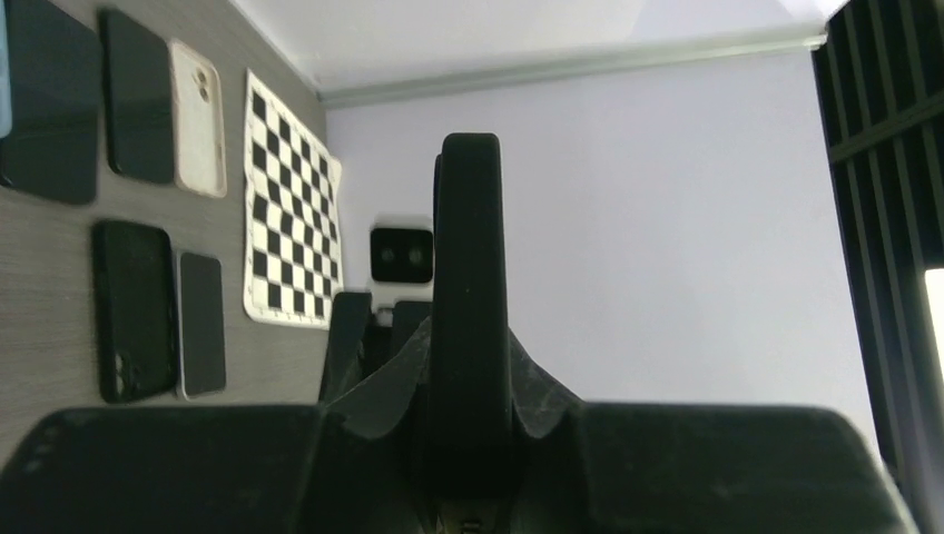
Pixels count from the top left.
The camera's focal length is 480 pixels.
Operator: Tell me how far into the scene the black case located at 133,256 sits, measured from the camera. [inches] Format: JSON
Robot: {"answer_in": 16.0}
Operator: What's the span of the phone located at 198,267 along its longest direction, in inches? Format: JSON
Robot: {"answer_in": 5.6}
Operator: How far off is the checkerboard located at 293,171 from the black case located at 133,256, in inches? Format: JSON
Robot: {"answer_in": 14.6}
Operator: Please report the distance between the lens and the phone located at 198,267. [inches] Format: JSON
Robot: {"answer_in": 19.4}
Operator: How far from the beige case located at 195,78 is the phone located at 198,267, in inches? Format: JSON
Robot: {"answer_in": 8.3}
